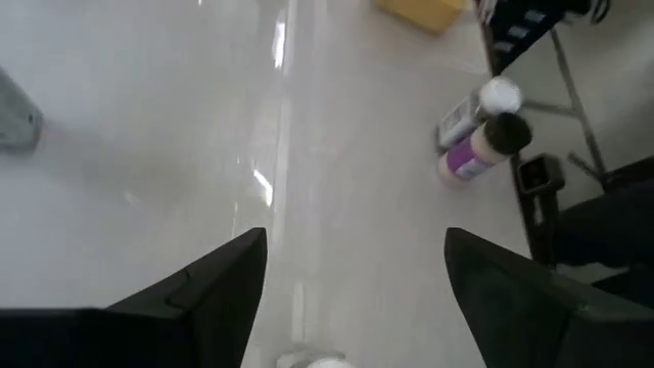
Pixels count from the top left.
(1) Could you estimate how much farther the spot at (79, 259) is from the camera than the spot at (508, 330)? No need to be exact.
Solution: Roughly 22 cm.
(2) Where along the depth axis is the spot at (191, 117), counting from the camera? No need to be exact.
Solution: It's about 37 cm away.
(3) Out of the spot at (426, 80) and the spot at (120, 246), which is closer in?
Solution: Pretty sure it's the spot at (120, 246).
